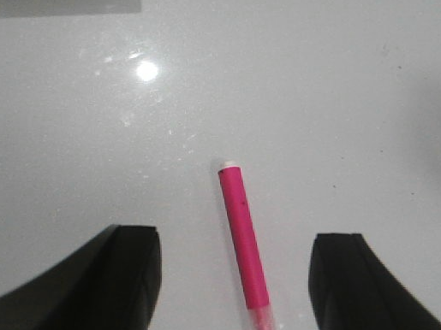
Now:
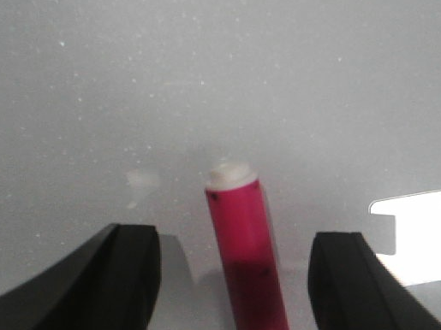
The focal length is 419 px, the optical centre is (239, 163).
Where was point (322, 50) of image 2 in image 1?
[264, 121]
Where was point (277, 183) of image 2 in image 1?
[248, 172]
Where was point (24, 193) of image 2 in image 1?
[143, 177]
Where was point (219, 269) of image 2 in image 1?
[224, 210]
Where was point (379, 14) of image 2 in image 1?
[285, 108]
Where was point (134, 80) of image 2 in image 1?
[190, 132]
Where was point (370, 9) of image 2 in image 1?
[282, 106]
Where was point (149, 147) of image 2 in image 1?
[195, 158]
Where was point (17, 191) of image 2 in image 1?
[140, 176]
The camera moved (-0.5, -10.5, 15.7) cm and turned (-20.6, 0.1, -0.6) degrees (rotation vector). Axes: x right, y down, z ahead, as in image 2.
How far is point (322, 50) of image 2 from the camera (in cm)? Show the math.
Match in image 1: (264, 121)
Lens distortion: small
With the camera's turn undone = (264, 121) rotated by (20.6, -0.1, 0.6) degrees = (267, -44)
Disparity in y = -44 − 50 = -94 px
Pixels from centre = -44 − 163 = -207 px
Depth = (focal length × move down − pixels from centre × move ahead) ÷ disparity = (419 × (-10.5) − (-207) × 15.7) ÷ (-94) = (-4399.5 − (-3249.9)) ÷ (-94) = -1149.6 ÷ (-94) = 12.2 cm
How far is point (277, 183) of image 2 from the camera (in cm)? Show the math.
Match in image 1: (248, 172)
Lens distortion: small
With the camera's turn undone = (248, 172) rotated by (20.6, -0.1, 0.6) degrees = (249, 16)
Disparity in y = 16 − 183 = -167 px
Pixels from centre = 16 − 163 = -147 px
Depth = (focal length × move down − pixels from centre × move ahead) ÷ disparity = (419 × (-10.5) − (-147) × 15.7) ÷ (-167) = (-4399.5 − (-2307.9)) ÷ (-167) = -2091.6 ÷ (-167) = 12.5 cm
